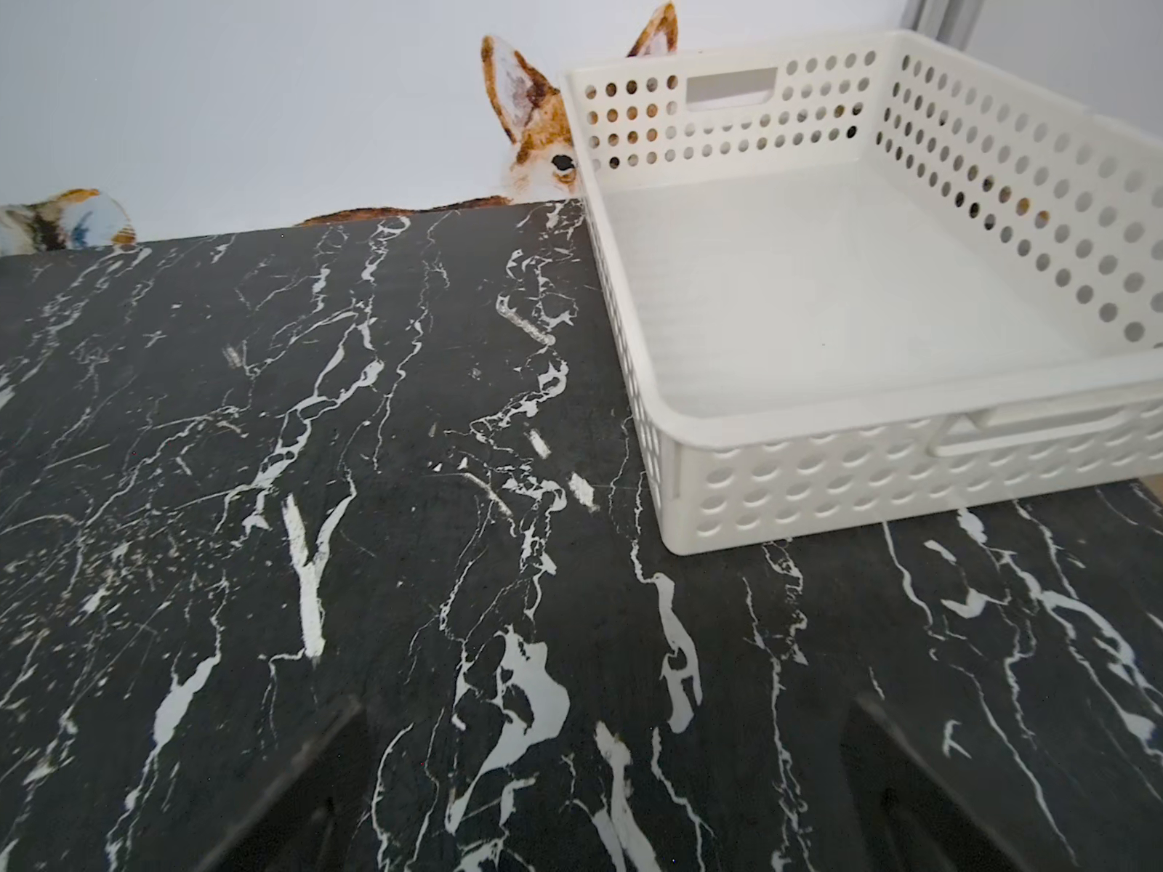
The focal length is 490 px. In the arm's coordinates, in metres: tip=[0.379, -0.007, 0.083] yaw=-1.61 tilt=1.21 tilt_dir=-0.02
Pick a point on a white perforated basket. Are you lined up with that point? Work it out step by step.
White perforated basket: at (941, 298)
Going straight down, the gripper lands at: (622, 793)
Gap right in the image ≈ 0.185 m
Gap up in the image ≈ 0.218 m
Image right, in the arm's axes = (cos(yaw), sin(yaw)) = (cos(-1.61), sin(-1.61)) = (-0.039, -0.999)
Image up, in the arm's axes = (-sin(yaw), cos(yaw)) = (0.999, -0.039)
Move = gap right × image right + gap up × image up = 0.185 × (-0.039, -0.999) + 0.218 × (0.999, -0.039) = (0.211, -0.193) m
Target = tip + move = (0.379, -0.007) + (0.211, -0.193) = (0.590, -0.200) m
Length of the move = √(0.211² + (-0.193)²) = 0.286 m
Lined up (within 0.02 m)? 0.286 ≥ 0.02, so no
